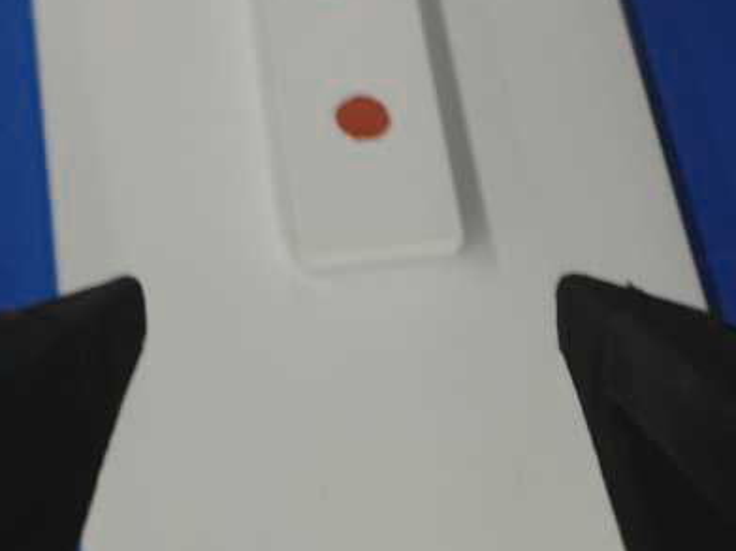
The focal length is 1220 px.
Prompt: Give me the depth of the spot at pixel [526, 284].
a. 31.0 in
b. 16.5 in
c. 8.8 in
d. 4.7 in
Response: b

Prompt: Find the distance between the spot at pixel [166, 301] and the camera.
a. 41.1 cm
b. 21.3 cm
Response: a

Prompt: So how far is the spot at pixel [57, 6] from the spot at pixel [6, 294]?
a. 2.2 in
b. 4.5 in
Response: b

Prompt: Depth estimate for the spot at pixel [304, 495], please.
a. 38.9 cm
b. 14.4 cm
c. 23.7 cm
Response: a

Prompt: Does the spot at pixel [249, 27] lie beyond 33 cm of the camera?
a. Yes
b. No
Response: a

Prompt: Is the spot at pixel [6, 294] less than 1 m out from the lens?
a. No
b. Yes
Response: b

